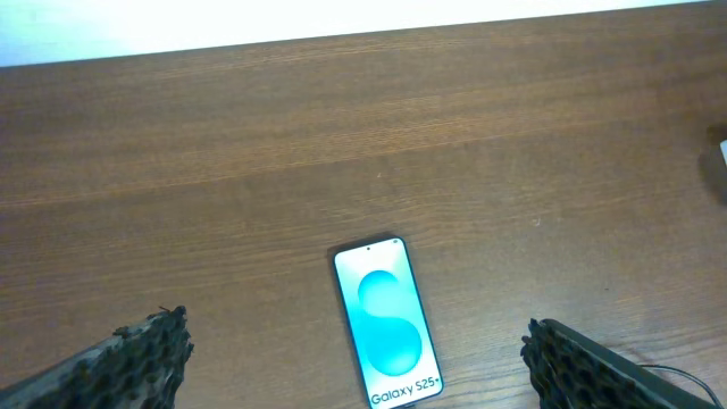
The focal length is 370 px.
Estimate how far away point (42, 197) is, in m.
0.35
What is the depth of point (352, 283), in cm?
36.6
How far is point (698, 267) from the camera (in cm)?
42.2
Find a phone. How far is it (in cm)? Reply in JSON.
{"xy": [379, 294], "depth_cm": 36.6}
